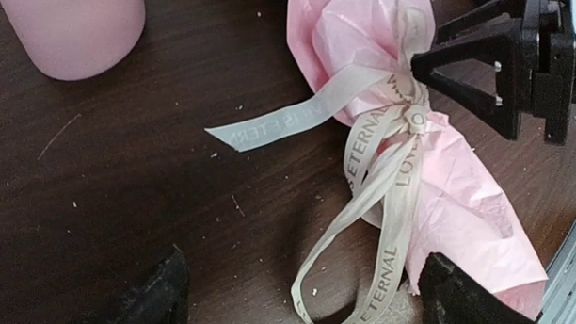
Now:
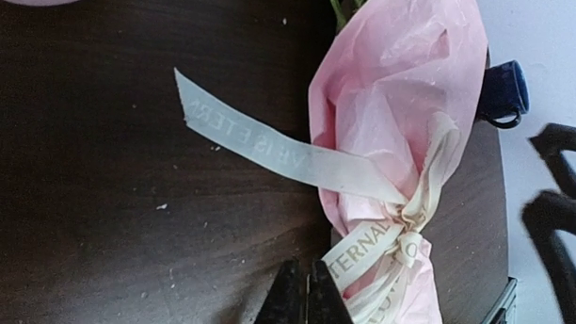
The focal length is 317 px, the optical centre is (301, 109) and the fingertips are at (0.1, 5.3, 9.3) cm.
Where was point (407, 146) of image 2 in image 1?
[369, 38]
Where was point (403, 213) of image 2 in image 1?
[401, 92]
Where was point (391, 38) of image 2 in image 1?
out of view
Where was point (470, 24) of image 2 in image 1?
out of view
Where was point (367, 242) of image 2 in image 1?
[371, 125]
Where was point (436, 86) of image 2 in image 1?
out of view
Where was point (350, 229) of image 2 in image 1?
[355, 121]
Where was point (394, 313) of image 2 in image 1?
[418, 172]
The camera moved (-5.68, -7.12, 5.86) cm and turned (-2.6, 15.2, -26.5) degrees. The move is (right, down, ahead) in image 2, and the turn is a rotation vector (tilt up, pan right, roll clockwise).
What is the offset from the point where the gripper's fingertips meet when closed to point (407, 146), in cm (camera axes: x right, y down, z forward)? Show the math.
Match in image 1: (369, 38)
Lens distortion: small
With the camera's turn undone = (369, 38) rotated by (2.6, -15.2, 26.5) degrees = (314, 44)
Disparity in y = 44 - 146 = -102 px
Pixels from centre = 44 - 109 = -65 px
Depth = (focal length * move down - pixels from centre * move ahead) / disparity = (317 * (-7.12) - (-65) * 5.86) / (-102) = (-2257.04 - (-380.9)) / (-102) = -1876.14 / (-102) = 18.4 cm
Right of the camera ≈ 6.4 cm
Down from the camera ≈ 2.2 cm
From the fingertips = (right, down, depth) - fingertips = (6.4, 2.2, 18.4) - (0.1, 5.3, 9.3) = (6.3, -3.1, 9.1) cm
If I closed now, would that point be between the fingertips? no
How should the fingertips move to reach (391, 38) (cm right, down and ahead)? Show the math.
Match in image 1: out of view, so can't triangulate
Estimated depth ≈ 19.0 cm
Right of the camera ≈ 5.6 cm
Down from the camera ≈ -4.5 cm
From the fingertips = (right, down, depth) - fingertips = (5.6, -4.5, 19.0) - (0.1, 5.3, 9.3) = (5.5, -9.8, 9.7) cm
If I closed now, would that point be between the fingertips? no
